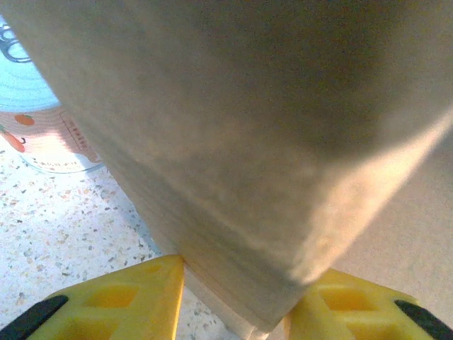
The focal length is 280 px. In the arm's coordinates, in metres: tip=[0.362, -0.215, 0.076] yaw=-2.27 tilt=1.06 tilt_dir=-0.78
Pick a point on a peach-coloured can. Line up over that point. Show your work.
Peach-coloured can: pixel (37, 127)
Going straight down, the gripper lands at: (213, 298)
Gap right in the image ≈ -0.094 m
Gap up in the image ≈ 0.066 m
Image right, in the arm's axes = (cos(yaw), sin(yaw)) = (cos(-2.27), sin(-2.27)) = (-0.644, -0.765)
Image up, in the arm's axes = (-sin(yaw), cos(yaw)) = (0.765, -0.644)
Move = gap right · image right + gap up · image up = -0.094 · (-0.644, -0.765) + 0.066 · (0.765, -0.644) = (0.111, 0.029) m
Goal = tip + move = (0.362, -0.215) + (0.111, 0.029) = (0.473, -0.186) m
Length of the move = √(0.111² + 0.029²) = 0.115 m
Lined up already (within 0.02 m)? 0.115 ≥ 0.02, so no
